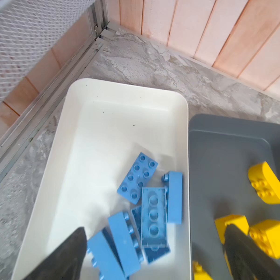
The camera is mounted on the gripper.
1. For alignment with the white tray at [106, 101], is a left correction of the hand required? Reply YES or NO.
YES.
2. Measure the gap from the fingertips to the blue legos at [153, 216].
Around 11.5 centimetres, I'd say.
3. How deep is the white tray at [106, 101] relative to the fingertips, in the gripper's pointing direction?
Around 21.3 centimetres forward.
